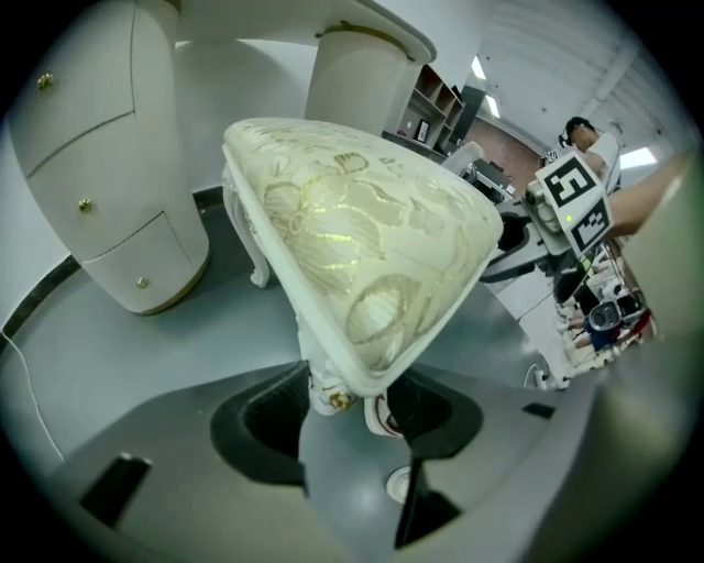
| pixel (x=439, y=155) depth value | 46.3 inches |
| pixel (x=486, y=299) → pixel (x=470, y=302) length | 6.2 inches |
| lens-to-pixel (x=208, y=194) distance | 22.3 inches |
